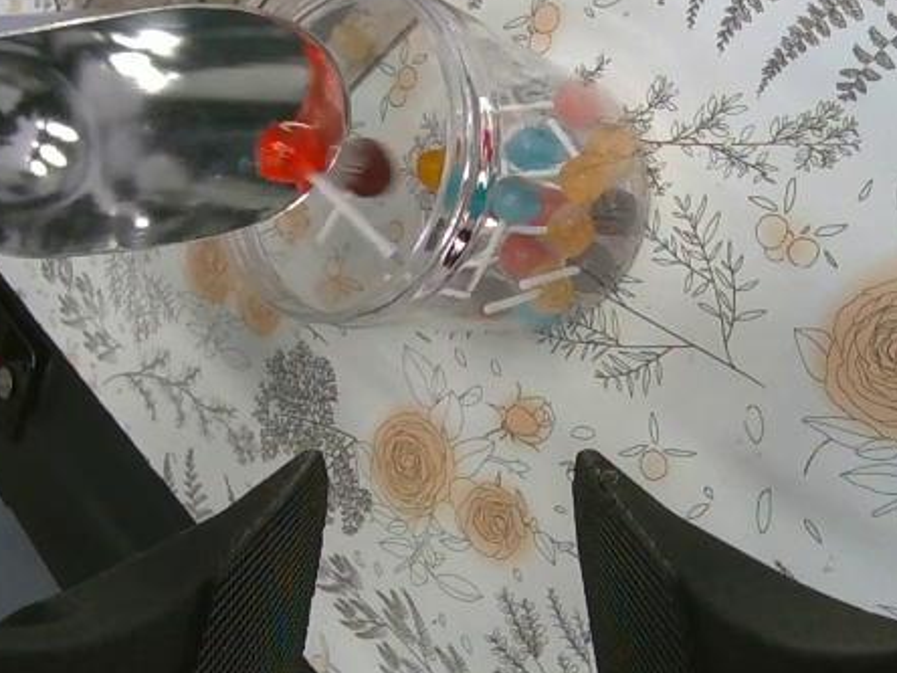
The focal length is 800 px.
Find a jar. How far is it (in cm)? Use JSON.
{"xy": [506, 213], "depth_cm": 18.9}
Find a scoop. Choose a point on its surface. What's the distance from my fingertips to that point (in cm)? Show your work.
Where the fingertips would meet: at (447, 467), depth ~ 14.9 cm
Scoop: at (43, 134), depth ~ 16.9 cm
Ahead = object depth - fingertip depth = 16.9 - 14.9 = 2.0 cm
Right of the fingertips ~ -8.7 cm
Down from the fingertips ~ -6.9 cm
Straight-line distance = sqrt(ahead**2 + right**2 + down**2) = sqrt(2.0**2 + (-8.7)**2 + (-6.9)**2) = 11.3 cm
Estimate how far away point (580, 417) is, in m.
0.259
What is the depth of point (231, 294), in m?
0.364
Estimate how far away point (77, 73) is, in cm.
16.3
